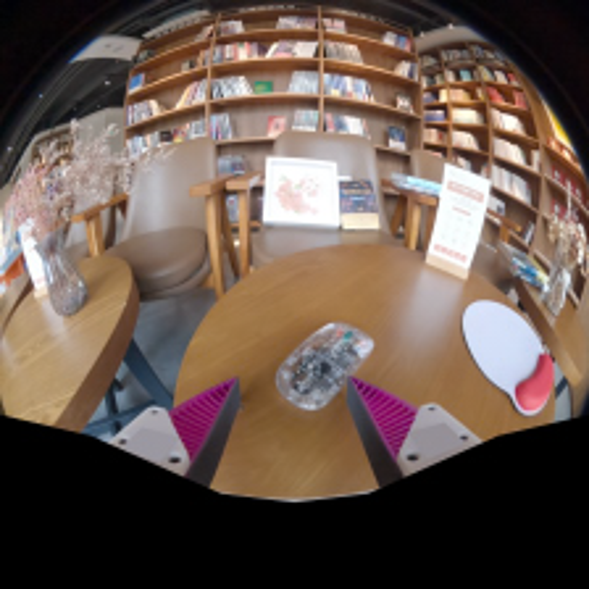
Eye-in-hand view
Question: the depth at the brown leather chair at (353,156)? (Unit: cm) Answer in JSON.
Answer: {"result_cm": 86}

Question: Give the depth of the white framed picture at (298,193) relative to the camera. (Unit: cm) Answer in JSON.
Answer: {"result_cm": 84}

